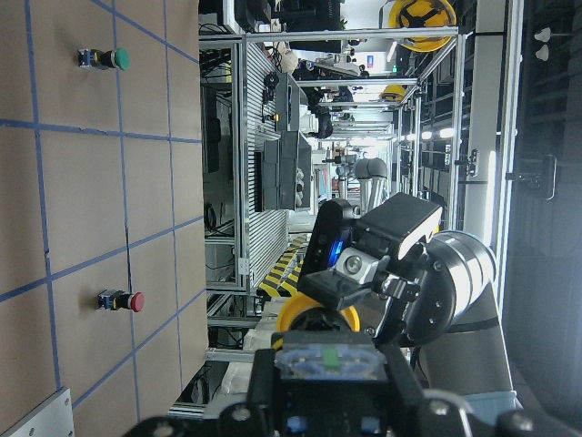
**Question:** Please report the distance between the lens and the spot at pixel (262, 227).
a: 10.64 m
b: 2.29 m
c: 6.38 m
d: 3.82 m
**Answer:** b: 2.29 m

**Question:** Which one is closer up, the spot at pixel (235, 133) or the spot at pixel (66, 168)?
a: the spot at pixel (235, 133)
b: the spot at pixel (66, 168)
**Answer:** b: the spot at pixel (66, 168)

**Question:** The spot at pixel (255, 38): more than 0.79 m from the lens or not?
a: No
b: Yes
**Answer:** b: Yes

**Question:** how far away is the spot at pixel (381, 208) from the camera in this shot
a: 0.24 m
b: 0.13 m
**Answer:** a: 0.24 m

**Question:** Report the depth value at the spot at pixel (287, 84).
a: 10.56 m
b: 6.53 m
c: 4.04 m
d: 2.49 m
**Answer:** d: 2.49 m

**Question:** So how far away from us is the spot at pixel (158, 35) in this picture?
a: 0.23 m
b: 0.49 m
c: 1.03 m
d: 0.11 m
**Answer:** c: 1.03 m

